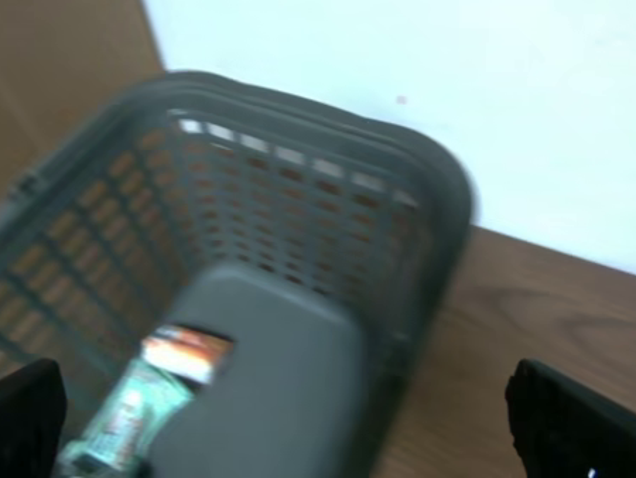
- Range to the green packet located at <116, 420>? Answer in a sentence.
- I'd estimate 17.1 in.
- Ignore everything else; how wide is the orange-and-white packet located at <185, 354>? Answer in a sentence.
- It measures about 1.9 in.
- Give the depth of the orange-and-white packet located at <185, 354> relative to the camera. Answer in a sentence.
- It's roughly 17.9 in from the lens.
